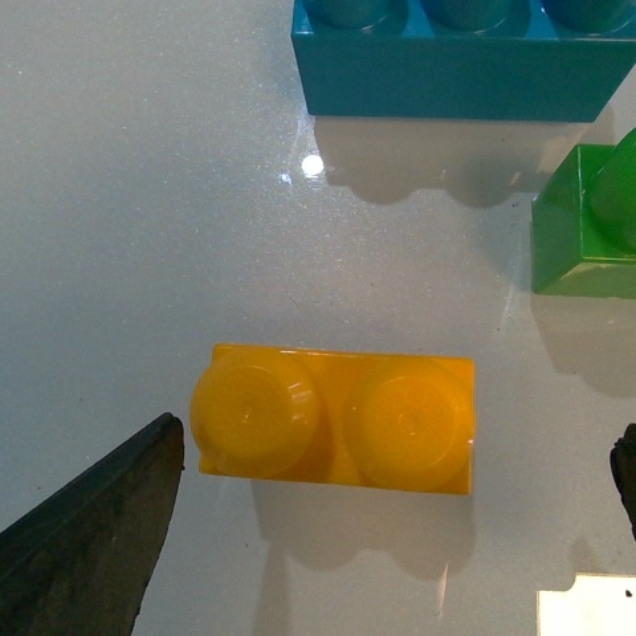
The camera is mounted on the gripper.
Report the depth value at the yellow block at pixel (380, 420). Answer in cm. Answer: 9.9
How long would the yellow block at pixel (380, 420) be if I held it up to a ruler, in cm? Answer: 5.5
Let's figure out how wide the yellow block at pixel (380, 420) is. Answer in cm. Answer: 2.8
